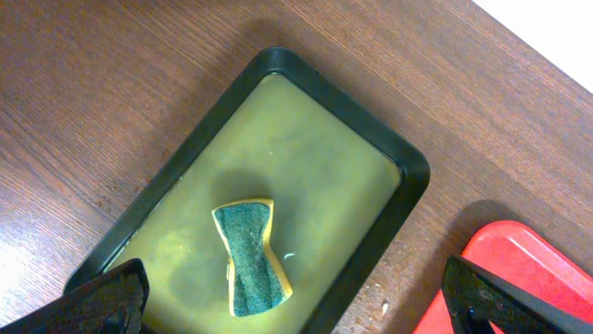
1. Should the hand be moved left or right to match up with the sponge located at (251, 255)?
Left.
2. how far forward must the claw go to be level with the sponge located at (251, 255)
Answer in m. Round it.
0.12 m.
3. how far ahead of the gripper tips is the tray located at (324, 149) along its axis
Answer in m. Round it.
0.21 m.
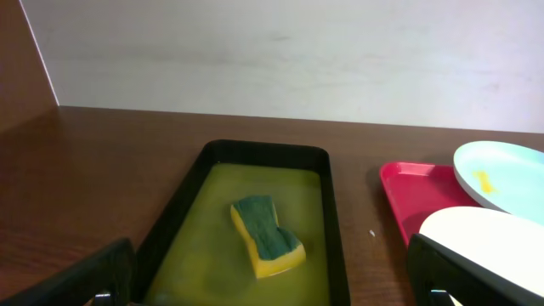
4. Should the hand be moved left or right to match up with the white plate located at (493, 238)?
Right.
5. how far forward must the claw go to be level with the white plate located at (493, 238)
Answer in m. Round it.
0.18 m.
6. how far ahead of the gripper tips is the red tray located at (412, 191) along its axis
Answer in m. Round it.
0.27 m.
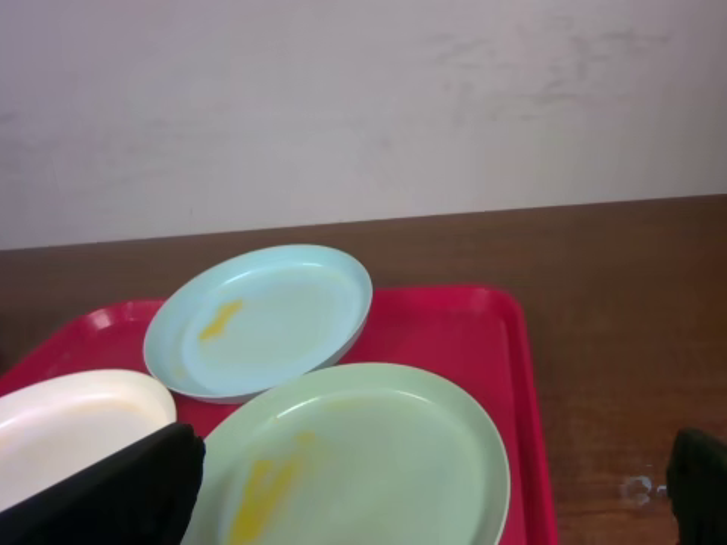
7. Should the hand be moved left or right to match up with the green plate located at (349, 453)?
Left.
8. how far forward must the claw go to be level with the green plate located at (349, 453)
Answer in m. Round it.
0.16 m.
